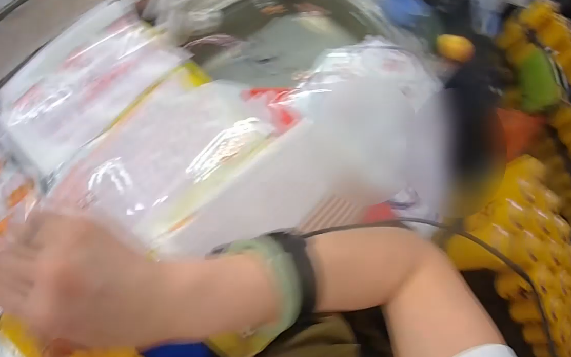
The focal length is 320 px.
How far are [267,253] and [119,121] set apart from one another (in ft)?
0.983

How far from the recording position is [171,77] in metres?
0.420

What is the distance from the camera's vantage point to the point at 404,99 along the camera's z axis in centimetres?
51.7

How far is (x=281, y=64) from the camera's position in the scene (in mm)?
602

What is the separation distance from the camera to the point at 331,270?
0.218 m

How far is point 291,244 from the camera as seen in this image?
0.224 meters

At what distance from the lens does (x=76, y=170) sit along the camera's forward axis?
33.7cm

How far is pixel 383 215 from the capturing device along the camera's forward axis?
44.2cm

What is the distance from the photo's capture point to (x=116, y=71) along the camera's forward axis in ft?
1.322

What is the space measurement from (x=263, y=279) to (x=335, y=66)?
440mm

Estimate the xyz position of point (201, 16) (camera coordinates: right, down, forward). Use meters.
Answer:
(-0.127, -0.256, 0.435)

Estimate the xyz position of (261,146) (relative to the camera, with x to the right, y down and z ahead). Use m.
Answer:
(-0.031, -0.042, 0.417)

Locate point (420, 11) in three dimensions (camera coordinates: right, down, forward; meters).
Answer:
(0.317, -0.404, 0.627)

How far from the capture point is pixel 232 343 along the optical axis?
32.7cm
